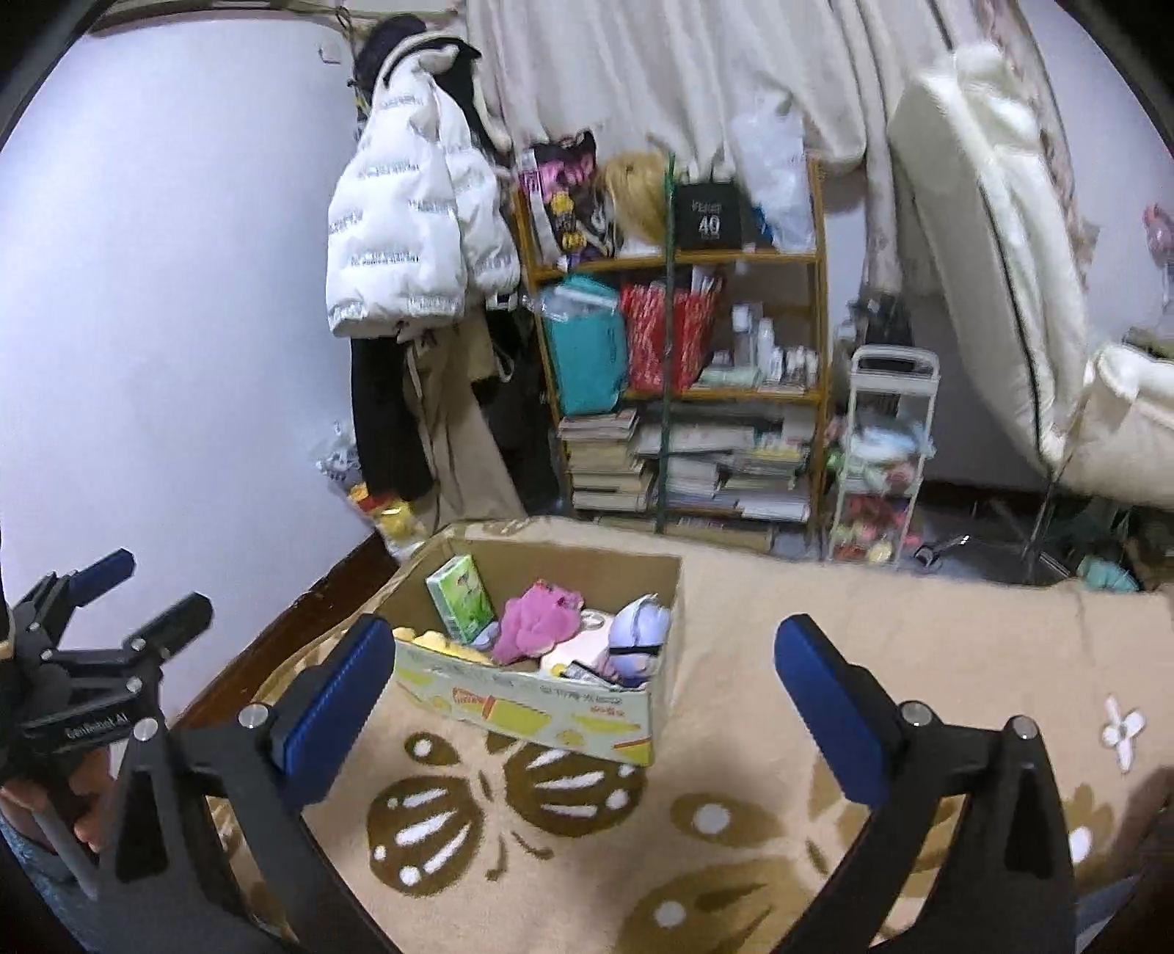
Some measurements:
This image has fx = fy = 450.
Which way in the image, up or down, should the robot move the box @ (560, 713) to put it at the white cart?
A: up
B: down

A

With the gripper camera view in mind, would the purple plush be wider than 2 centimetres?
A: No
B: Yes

B

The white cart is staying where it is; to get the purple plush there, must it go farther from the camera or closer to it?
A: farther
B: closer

A

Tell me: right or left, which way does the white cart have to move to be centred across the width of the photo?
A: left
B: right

A

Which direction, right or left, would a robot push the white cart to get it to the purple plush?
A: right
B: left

B

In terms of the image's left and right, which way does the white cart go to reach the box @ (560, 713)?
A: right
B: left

B

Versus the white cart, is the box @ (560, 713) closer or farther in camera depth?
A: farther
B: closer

B

